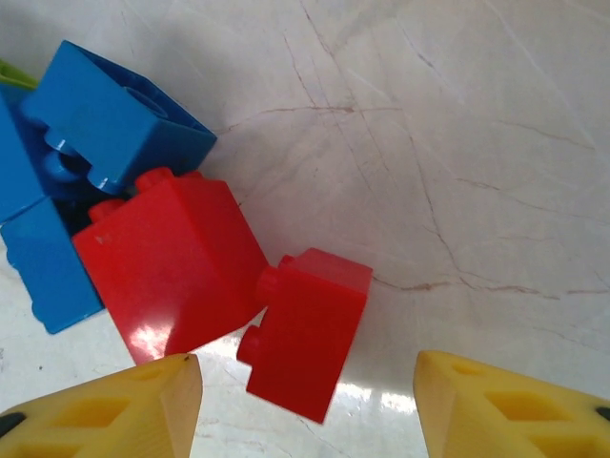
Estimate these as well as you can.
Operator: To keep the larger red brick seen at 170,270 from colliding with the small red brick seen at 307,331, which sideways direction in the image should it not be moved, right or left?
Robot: right
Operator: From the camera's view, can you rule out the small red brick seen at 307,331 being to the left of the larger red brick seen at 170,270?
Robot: yes
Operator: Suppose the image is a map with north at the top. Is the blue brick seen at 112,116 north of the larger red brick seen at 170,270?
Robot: yes
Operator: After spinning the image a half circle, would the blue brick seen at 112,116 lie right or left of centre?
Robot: right
